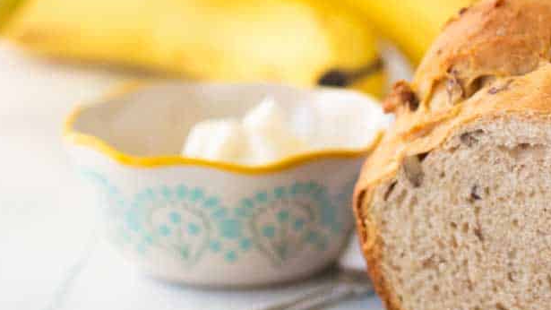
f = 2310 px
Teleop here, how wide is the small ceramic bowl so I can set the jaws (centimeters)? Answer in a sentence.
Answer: It's about 7.4 centimeters across.
